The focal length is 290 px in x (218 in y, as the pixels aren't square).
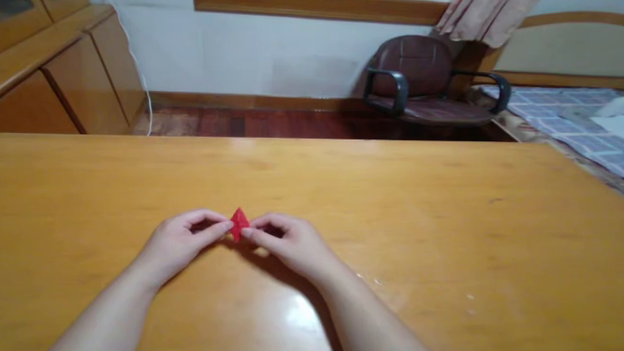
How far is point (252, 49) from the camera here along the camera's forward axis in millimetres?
1590

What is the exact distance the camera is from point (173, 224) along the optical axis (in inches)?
13.48

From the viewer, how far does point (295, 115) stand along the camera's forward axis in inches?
77.23

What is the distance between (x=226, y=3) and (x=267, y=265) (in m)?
1.634

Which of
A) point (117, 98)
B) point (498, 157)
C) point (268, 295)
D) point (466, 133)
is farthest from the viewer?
point (466, 133)

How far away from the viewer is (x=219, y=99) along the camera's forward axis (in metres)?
1.788

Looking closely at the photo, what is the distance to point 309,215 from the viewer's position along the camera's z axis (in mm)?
486

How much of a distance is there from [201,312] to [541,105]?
2.002m

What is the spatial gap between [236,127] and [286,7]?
0.890 m

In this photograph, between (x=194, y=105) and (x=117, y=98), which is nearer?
(x=117, y=98)

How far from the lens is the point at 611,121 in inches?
63.74

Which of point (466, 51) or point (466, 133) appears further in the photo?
point (466, 133)

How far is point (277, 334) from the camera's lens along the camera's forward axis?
347mm

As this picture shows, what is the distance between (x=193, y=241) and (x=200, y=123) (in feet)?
5.146

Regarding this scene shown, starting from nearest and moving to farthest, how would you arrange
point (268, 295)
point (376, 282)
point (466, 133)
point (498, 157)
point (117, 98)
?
point (268, 295) → point (376, 282) → point (498, 157) → point (117, 98) → point (466, 133)

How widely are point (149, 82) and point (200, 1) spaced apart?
2.099 ft

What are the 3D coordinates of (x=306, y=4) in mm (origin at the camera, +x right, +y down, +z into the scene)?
(-33, -1165, 1422)

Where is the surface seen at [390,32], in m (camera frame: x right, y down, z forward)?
(0.432, -1.079, 1.671)

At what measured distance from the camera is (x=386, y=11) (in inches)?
60.84

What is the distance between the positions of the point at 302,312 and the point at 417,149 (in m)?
0.499

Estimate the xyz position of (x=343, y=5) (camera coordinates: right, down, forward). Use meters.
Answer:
(0.157, -1.162, 1.462)

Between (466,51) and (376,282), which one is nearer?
(376,282)

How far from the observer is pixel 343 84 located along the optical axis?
192.7cm
